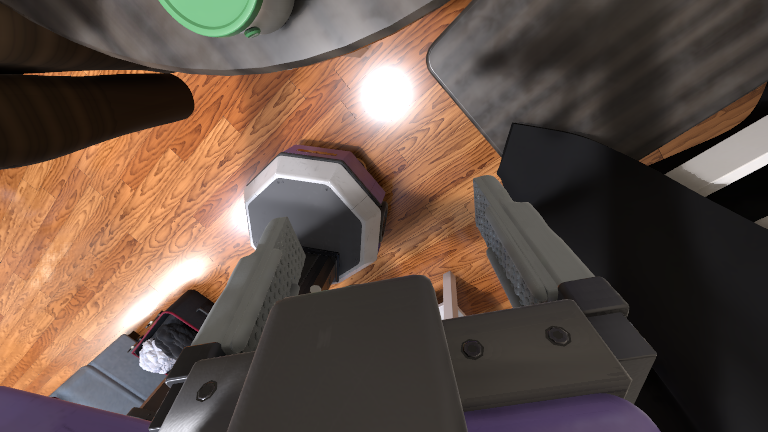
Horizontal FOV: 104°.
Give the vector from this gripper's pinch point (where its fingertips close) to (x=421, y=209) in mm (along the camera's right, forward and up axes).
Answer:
(149, 1030, 28)

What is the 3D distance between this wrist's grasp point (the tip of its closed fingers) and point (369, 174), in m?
0.94

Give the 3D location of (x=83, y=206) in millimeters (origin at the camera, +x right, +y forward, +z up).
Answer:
(-1475, 1471, 47)

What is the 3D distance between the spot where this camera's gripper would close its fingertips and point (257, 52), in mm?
261

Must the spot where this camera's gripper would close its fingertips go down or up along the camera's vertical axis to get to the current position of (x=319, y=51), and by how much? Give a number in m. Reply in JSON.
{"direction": "up", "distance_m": 0.165}

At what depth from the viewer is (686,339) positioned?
29.0 cm

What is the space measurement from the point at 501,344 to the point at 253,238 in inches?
44.13

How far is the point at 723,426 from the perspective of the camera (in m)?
0.25

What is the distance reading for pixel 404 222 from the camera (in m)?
1.23

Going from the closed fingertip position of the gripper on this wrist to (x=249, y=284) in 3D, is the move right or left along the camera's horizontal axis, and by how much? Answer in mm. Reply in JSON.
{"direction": "left", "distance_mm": 51}

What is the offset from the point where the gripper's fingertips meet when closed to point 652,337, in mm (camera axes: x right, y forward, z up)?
(279, 152, -124)

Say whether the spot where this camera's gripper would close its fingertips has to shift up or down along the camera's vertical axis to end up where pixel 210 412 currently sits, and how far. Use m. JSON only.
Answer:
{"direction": "down", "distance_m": 0.040}

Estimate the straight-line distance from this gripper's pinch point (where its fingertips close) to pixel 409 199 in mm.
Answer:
1025

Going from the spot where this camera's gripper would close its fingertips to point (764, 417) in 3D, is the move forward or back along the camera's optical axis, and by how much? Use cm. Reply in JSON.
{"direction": "forward", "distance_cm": 7.8}

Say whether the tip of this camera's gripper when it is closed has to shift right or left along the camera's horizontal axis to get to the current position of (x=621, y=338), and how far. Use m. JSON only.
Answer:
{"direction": "right", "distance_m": 0.055}

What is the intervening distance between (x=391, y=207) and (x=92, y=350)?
2436 mm

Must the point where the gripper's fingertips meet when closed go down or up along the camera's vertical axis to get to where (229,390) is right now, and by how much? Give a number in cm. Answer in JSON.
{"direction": "down", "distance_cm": 3.8}

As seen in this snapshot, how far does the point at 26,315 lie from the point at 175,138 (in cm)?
200.1

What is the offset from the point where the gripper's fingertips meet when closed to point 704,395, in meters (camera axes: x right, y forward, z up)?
(0.282, 0.106, -0.156)

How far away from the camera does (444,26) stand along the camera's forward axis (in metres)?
0.90
